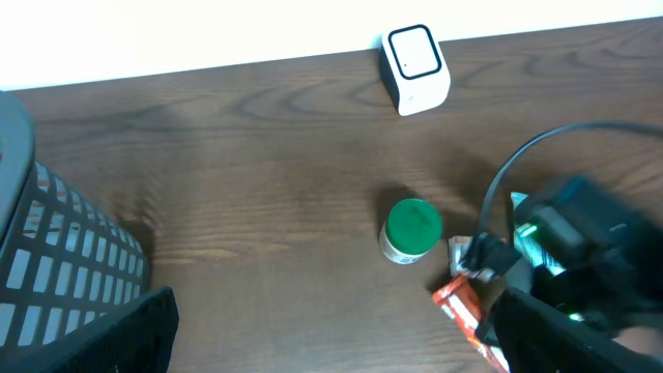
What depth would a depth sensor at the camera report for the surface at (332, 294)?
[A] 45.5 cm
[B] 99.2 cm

[A] 45.5 cm

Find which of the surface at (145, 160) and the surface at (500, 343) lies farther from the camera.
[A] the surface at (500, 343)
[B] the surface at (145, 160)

[B] the surface at (145, 160)

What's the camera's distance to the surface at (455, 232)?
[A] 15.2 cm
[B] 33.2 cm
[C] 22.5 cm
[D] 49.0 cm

[D] 49.0 cm

